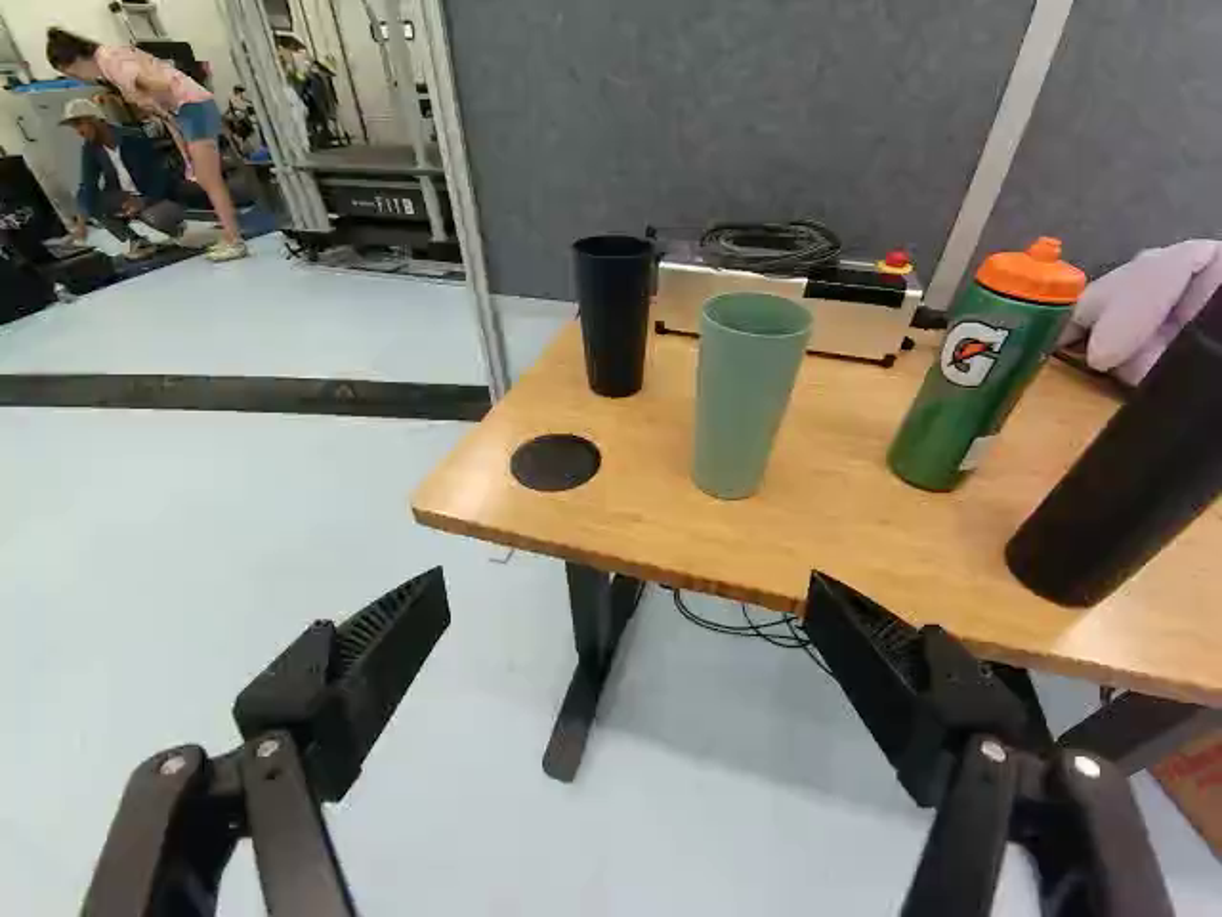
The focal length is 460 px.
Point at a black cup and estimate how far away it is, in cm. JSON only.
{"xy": [617, 316], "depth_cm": 49.3}
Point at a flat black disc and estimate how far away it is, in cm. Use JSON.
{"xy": [556, 465], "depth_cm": 46.7}
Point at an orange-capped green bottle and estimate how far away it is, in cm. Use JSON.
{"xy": [982, 384], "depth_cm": 36.7}
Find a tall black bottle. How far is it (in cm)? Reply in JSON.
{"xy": [1138, 461], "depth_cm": 27.4}
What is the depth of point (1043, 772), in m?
0.100
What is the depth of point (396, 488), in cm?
146.1
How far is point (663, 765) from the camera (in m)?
0.868
